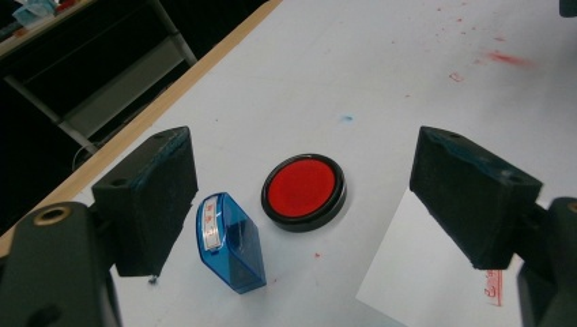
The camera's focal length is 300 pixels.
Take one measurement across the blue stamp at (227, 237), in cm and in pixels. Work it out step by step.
Real size ≈ 6.8 cm
Opposite edges: (220, 194), (237, 292)
Size in the image = √((237 - 220)² + (292 - 194)²) = 99 px
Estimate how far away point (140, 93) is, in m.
1.612
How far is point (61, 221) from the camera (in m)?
0.064
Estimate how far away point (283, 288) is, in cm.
19.9
